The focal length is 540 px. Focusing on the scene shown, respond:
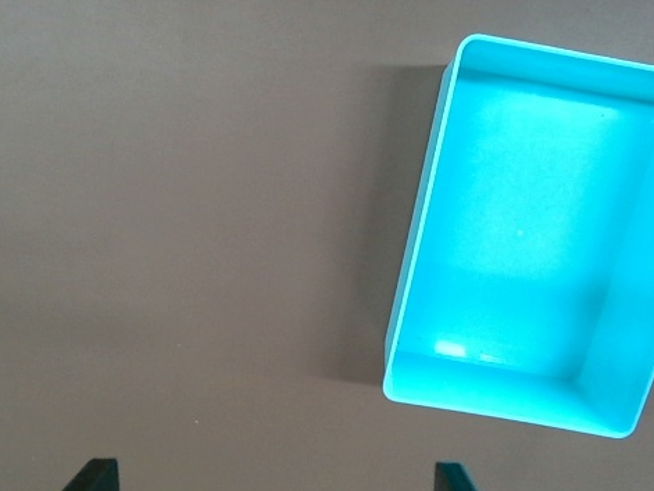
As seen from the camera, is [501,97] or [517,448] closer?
[501,97]

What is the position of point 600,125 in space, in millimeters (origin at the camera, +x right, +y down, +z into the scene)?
(267, -117, 536)

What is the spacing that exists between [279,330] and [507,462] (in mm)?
310

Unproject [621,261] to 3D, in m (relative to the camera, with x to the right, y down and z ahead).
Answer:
(0.301, 0.017, 0.553)

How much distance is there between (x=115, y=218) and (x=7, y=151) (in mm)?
129

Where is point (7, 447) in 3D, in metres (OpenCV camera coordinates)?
(-0.388, 0.246, 0.626)

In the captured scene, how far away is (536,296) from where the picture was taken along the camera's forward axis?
571 millimetres

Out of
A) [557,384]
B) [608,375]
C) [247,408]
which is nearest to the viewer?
[608,375]

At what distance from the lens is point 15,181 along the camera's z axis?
0.561m

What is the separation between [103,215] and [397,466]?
17.25 inches

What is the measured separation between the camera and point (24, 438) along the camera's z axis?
0.623m

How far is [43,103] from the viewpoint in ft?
1.789

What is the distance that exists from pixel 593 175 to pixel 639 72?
0.405ft

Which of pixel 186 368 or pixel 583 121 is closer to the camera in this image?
pixel 583 121

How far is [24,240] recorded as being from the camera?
574 millimetres

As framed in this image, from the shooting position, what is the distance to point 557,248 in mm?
560

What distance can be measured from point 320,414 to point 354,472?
0.286 ft

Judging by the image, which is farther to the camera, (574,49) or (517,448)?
(517,448)

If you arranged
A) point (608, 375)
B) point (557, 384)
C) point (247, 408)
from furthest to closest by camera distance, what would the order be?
point (247, 408)
point (557, 384)
point (608, 375)

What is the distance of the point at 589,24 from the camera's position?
52.3cm

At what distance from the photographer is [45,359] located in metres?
0.602

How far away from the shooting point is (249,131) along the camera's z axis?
21.54 inches

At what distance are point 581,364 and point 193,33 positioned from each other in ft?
1.733
